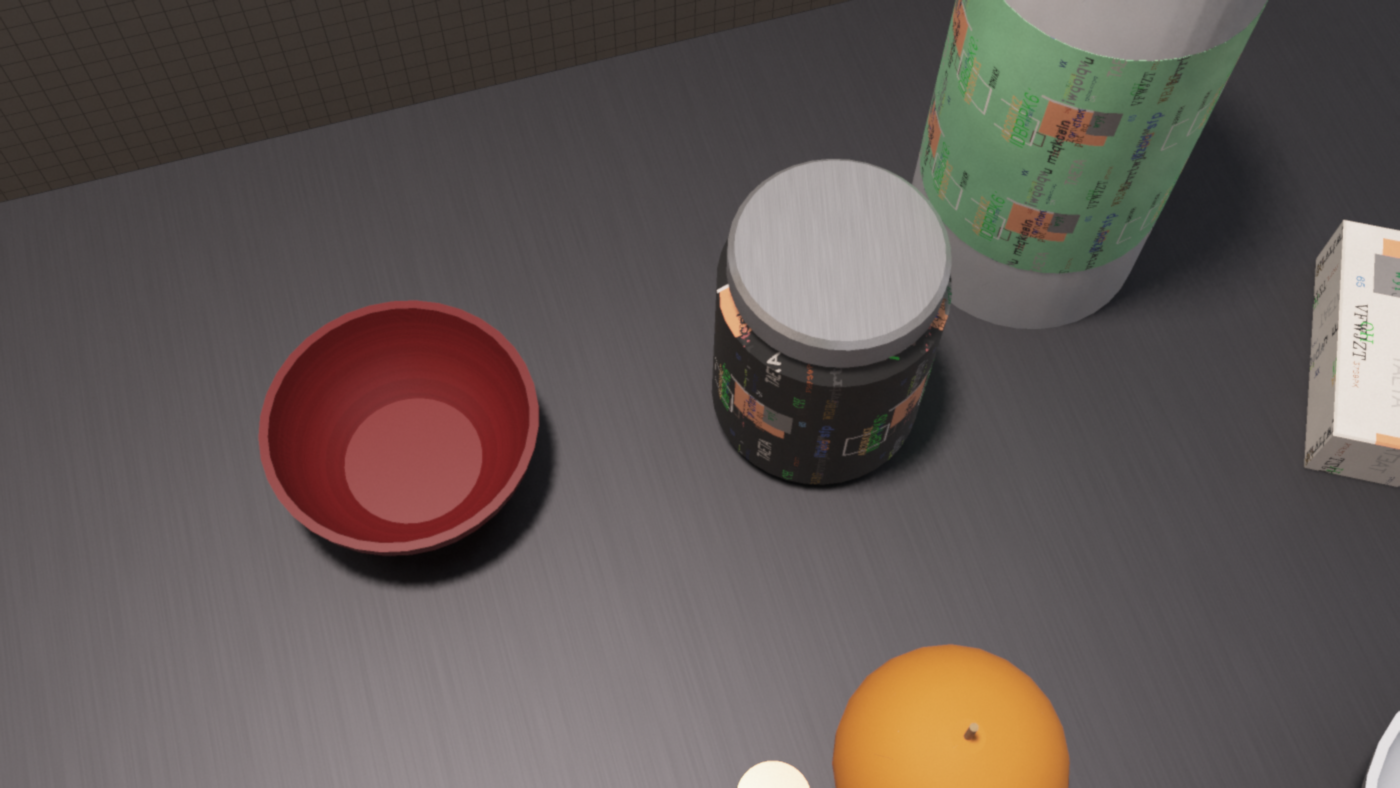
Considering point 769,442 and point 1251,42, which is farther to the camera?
point 1251,42

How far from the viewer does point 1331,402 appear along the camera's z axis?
53.2 cm

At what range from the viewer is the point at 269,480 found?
50.2 centimetres

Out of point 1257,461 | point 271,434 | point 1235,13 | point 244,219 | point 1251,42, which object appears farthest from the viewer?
point 1251,42

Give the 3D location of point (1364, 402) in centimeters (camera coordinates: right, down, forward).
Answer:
(22.7, 0.3, 52.8)

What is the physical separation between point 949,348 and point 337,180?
0.795 ft

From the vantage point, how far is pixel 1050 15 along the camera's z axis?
1.410ft

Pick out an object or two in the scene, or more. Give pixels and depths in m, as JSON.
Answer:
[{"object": "bowl", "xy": [399, 427], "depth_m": 0.546}]

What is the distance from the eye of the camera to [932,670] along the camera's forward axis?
452 millimetres

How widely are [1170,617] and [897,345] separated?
5.83 inches

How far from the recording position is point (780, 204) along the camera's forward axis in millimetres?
474

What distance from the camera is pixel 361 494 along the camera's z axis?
0.534 m

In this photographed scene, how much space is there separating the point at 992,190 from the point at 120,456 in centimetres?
31.5

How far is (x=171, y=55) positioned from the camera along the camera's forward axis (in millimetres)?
873

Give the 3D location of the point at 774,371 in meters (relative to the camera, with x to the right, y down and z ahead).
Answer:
(0.023, -0.007, 0.472)

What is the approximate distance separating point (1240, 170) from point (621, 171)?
24.2cm

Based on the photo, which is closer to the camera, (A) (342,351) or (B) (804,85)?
(A) (342,351)

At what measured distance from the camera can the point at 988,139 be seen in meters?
0.490
